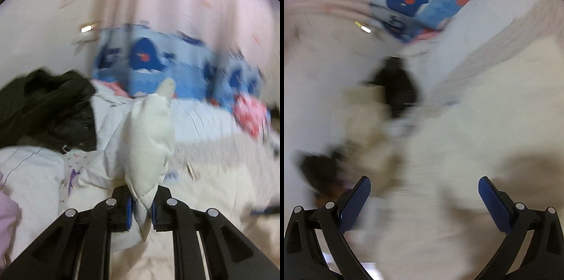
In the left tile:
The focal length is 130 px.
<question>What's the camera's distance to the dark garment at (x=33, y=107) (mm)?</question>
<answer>~295 millimeters</answer>
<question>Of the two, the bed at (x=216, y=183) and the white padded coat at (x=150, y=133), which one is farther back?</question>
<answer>The bed</answer>
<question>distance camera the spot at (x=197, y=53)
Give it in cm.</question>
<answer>~75.8 centimeters</answer>
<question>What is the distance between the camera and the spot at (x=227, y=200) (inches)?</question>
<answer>~10.0 inches</answer>
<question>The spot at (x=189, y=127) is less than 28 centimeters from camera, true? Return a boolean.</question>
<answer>False</answer>
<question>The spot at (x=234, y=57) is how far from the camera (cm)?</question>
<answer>~67.7 centimeters</answer>
